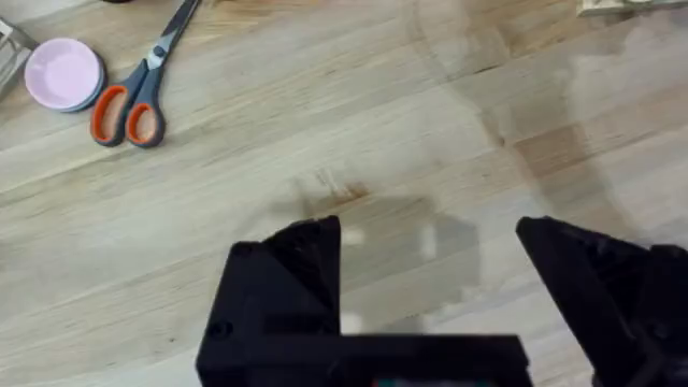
<question>How wide do my fingers need to spread to hold the small pink round dish at (62, 73)? In inches, please.</question>
<answer>3.1 inches</answer>
<question>Tell me the distance from the camera to the small pink round dish at (62, 73). In inches, please.</question>
<answer>17.1 inches</answer>
